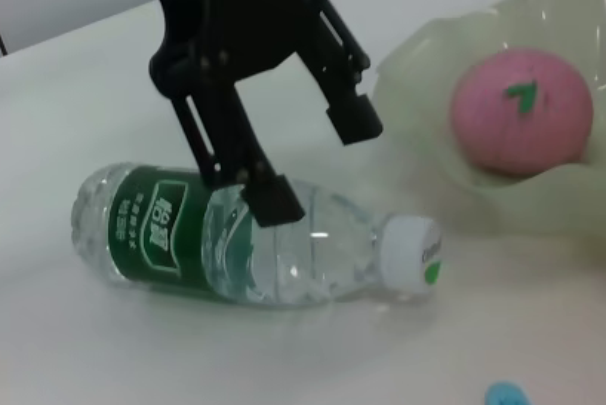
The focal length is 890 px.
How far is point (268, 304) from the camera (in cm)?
42.0
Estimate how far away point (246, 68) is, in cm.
33.5
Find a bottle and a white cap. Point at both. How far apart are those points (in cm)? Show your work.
Bottle: at (148, 224), depth ≈ 41.4 cm
White cap: at (412, 261), depth ≈ 36.5 cm
Offset in the image plane ≈ 11.1 cm
Depth offset = 41.4 - 36.5 = 4.9 cm
Distance = √(offset in the image plane² + depth offset²) = √(11.1² + 4.9²) = 12.1 cm
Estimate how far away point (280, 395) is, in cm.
36.7
